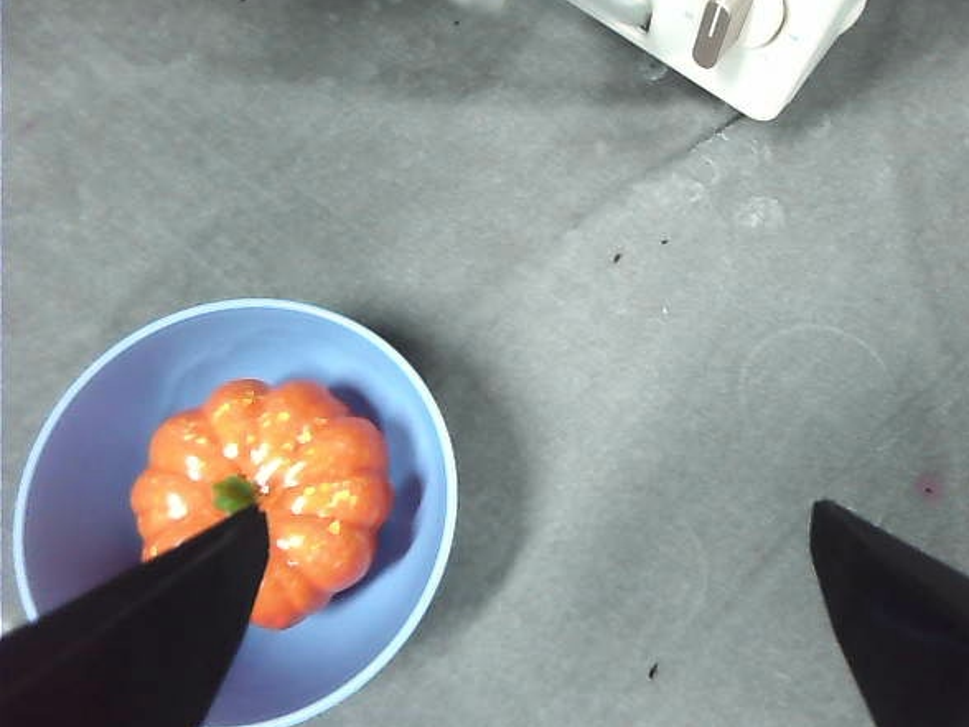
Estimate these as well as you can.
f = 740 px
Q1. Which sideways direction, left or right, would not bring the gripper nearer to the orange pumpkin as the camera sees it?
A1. right

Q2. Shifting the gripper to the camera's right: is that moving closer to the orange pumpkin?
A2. no

